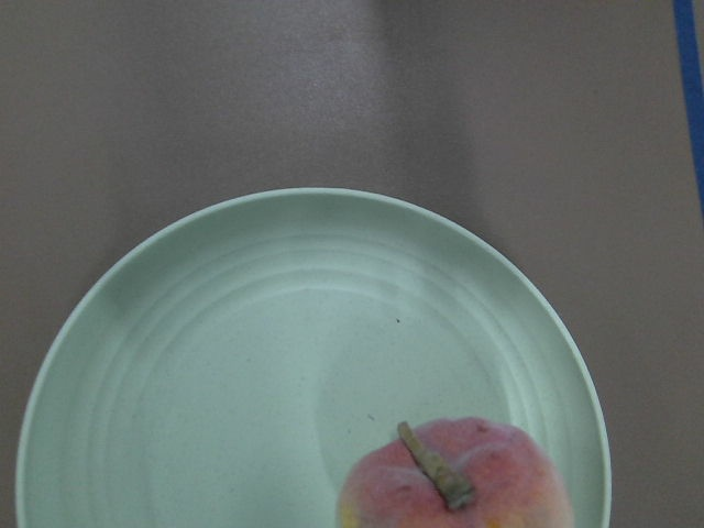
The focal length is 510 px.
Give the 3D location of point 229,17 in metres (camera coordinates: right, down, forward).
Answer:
(-0.056, -0.111, 0.229)

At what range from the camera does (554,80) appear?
0.771 ft

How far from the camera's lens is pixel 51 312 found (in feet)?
0.720

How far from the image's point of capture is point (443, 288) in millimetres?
217

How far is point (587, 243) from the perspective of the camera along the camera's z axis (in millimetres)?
232

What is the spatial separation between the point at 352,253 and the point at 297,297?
30 millimetres

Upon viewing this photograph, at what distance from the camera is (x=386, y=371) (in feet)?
0.719

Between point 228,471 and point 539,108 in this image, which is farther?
point 539,108

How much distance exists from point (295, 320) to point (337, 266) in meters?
0.029

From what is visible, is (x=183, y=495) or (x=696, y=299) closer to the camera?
(x=183, y=495)

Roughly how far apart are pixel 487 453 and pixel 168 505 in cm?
13.4

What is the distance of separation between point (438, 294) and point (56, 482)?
0.555 ft

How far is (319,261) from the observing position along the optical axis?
0.217 meters

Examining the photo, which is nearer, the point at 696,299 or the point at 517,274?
the point at 517,274

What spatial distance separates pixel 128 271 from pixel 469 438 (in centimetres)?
14.0

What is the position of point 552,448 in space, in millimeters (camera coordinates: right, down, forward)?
(83, 77, 209)

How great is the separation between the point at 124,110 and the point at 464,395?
7.68 inches

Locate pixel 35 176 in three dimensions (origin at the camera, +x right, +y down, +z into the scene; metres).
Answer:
(-0.139, -0.038, 0.222)

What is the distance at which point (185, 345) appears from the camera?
0.698ft

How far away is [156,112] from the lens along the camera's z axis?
0.226 metres

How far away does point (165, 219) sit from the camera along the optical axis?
0.224m
